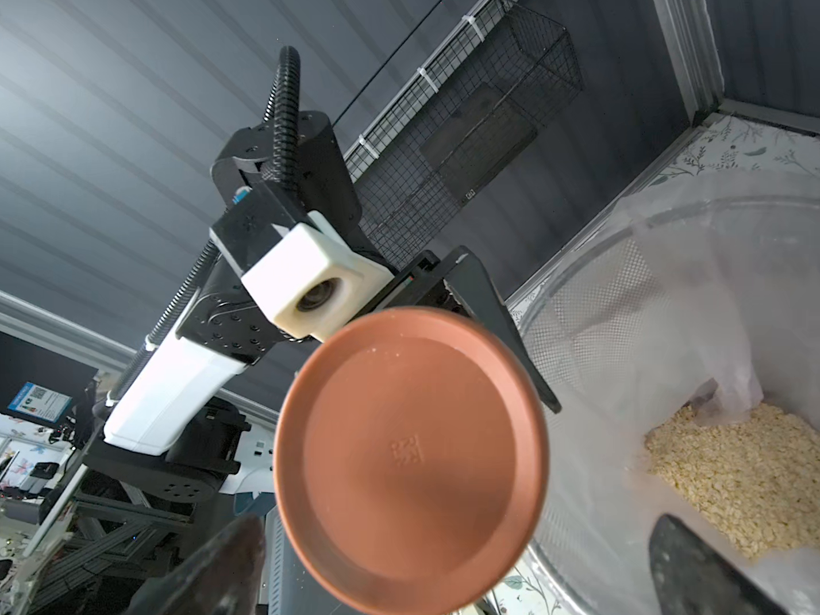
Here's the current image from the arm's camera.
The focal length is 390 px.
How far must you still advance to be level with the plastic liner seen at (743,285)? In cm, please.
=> approximately 19 centimetres
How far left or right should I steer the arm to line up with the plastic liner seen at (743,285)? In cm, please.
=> right by 20 centimetres
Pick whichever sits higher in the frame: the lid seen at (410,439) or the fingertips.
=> the lid seen at (410,439)
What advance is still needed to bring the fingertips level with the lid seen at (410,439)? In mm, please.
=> approximately 14 millimetres
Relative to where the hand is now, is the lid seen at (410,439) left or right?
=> left
